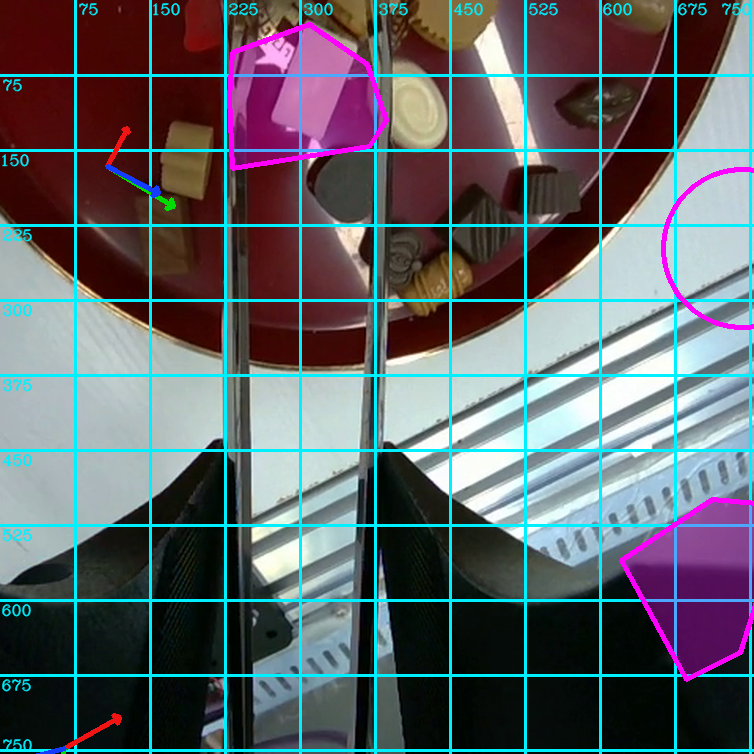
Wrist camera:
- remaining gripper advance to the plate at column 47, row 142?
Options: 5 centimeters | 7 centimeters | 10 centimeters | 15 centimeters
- 15 centimeters
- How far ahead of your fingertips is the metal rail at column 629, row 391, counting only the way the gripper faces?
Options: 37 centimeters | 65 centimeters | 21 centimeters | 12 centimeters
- 12 centimeters
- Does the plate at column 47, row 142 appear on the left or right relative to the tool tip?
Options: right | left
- left
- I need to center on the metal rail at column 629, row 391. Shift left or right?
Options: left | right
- right
